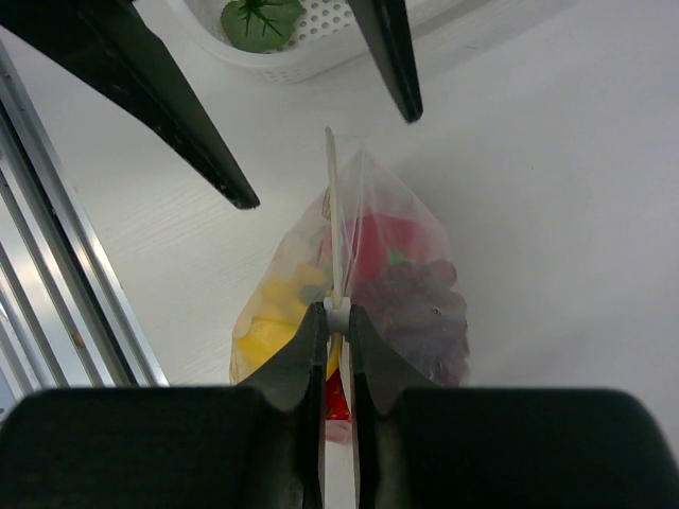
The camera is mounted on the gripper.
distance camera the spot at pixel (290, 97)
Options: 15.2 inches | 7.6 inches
15.2 inches
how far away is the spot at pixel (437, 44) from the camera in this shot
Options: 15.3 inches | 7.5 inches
15.3 inches
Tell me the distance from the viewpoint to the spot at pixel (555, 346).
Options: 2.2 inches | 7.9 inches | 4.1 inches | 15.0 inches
15.0 inches
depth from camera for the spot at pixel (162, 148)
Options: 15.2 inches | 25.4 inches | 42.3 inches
15.2 inches
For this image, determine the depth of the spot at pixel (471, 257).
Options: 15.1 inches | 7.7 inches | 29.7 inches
15.1 inches
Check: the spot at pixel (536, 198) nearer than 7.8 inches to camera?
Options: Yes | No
No
